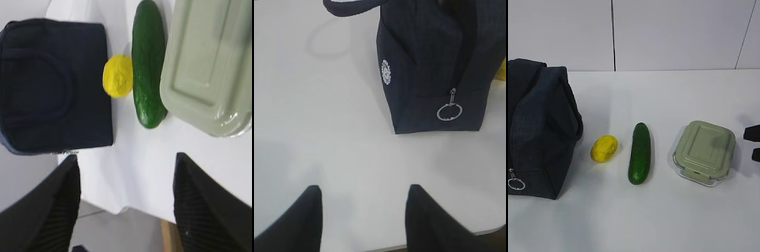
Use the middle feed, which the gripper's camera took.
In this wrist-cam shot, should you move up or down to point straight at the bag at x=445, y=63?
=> Move up in the image.
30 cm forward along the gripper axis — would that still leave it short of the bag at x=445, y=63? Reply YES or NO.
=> NO.
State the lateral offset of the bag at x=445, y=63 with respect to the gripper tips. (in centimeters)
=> Looks like 8.8 cm to the right.
